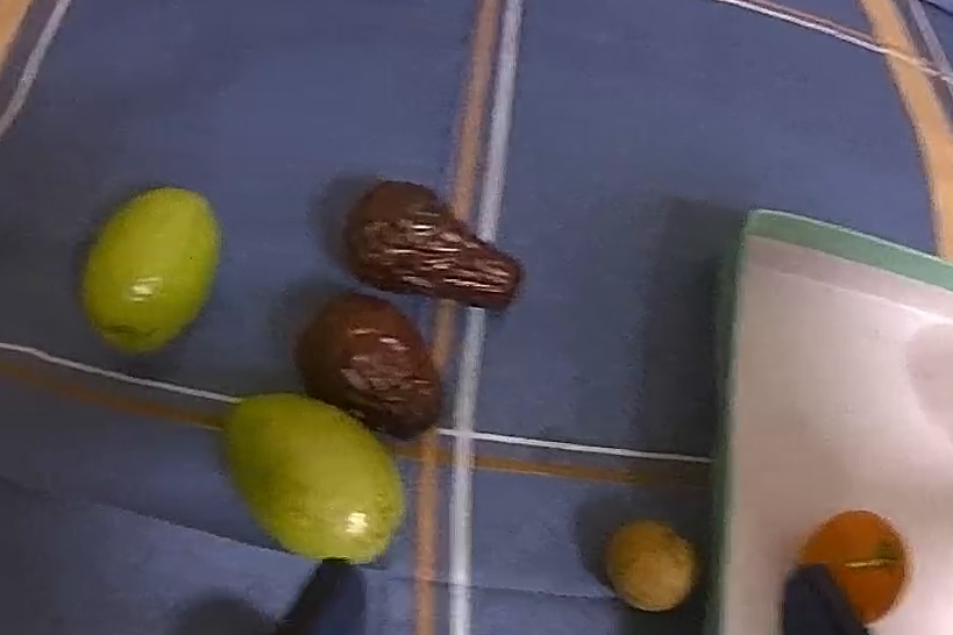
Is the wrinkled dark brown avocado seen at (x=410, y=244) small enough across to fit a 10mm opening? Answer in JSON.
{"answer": false}

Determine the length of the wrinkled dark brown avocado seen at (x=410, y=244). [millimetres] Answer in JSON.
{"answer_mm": 50}

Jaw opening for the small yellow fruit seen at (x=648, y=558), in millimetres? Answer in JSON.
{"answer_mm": 25}

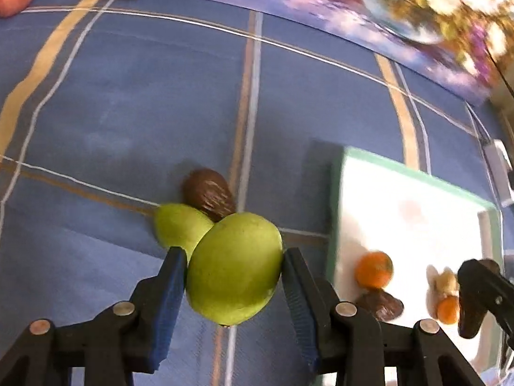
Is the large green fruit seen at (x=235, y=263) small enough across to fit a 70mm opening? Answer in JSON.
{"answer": true}

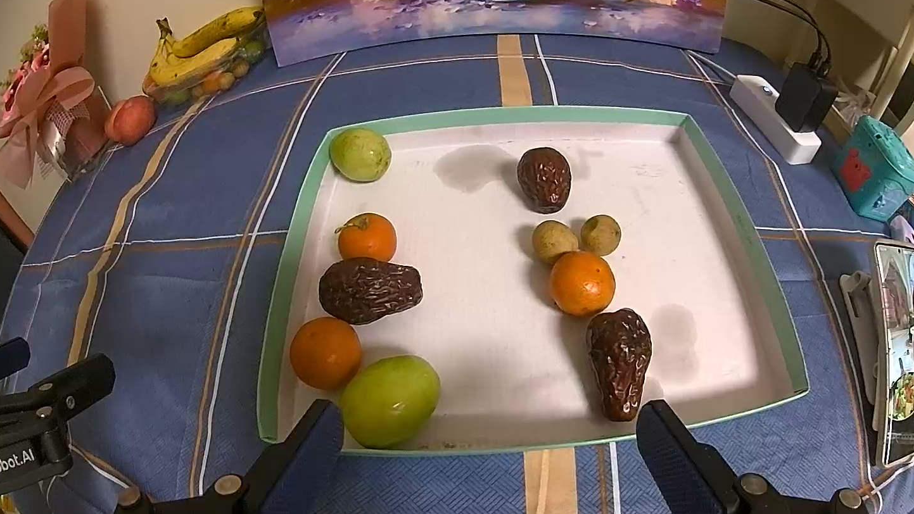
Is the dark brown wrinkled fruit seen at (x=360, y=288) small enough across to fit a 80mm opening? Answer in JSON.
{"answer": true}

